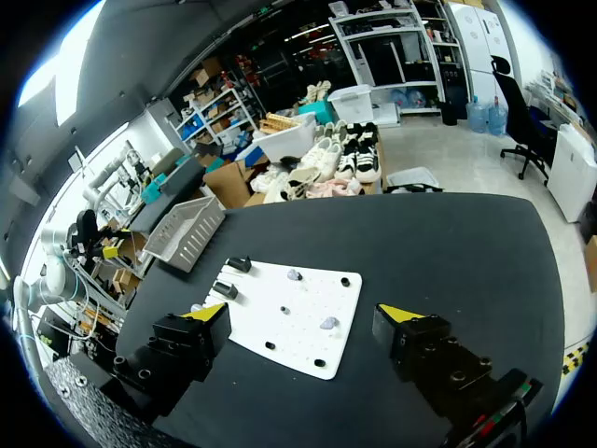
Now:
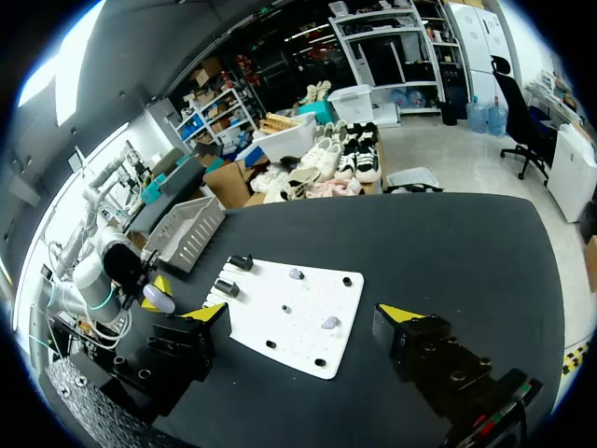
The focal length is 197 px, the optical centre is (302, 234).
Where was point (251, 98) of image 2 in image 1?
[251, 98]
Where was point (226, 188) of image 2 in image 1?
[226, 188]
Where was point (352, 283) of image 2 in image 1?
[350, 283]
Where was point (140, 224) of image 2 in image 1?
[140, 224]
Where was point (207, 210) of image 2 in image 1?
[207, 210]
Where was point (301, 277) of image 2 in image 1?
[299, 278]
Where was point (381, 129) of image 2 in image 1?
[381, 129]
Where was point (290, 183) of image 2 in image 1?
[290, 183]
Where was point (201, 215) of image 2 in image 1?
[201, 215]
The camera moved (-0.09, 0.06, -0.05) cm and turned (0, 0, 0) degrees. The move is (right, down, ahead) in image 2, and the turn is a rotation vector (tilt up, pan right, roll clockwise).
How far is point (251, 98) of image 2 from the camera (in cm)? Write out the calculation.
Match in image 1: (251, 98)
Lens distortion: too large to triangulate
Estimated depth: about 281.8 cm
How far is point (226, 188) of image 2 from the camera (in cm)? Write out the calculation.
Match in image 1: (226, 188)
Lens distortion: too large to triangulate
Estimated depth: about 163.8 cm
